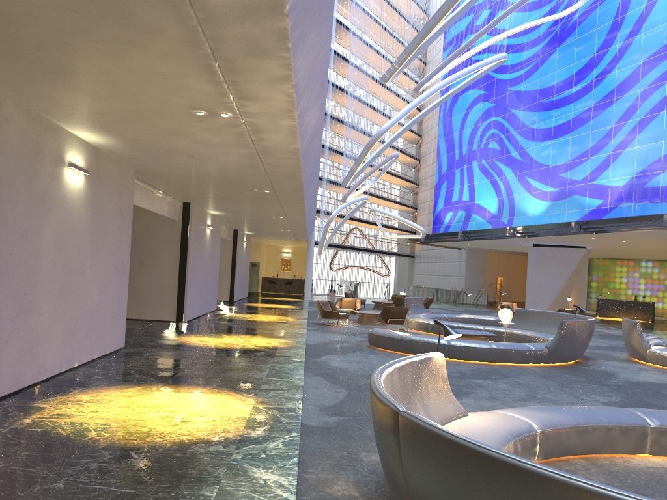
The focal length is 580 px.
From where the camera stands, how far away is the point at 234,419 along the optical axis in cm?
640

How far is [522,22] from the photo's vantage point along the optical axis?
34.1 meters

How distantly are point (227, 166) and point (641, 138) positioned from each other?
22145 mm

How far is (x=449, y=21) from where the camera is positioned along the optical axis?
20811mm

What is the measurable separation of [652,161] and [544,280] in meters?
10.8

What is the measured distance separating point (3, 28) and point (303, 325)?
13761 mm

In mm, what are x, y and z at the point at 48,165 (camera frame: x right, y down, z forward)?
(-3714, -1365, 7523)

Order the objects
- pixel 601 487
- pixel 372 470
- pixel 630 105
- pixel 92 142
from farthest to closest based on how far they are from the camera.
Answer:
pixel 630 105 > pixel 92 142 > pixel 372 470 > pixel 601 487

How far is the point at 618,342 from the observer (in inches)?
719

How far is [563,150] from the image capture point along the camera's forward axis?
3017cm

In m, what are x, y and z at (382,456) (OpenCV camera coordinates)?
(0.29, 1.11, 3.44)

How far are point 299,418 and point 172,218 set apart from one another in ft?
34.1

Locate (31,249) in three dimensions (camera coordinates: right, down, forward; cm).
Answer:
(-377, -26, 720)

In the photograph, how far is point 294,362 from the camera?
10.6m

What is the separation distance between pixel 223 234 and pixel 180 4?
21.3 metres

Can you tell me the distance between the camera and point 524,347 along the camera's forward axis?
1188 cm

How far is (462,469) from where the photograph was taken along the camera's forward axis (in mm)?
2531

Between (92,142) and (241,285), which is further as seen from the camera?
(241,285)

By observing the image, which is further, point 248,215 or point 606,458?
point 248,215

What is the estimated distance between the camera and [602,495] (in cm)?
201

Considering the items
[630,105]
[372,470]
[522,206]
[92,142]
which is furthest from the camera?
[522,206]

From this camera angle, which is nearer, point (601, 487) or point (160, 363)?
point (601, 487)

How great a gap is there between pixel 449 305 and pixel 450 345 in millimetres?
25657
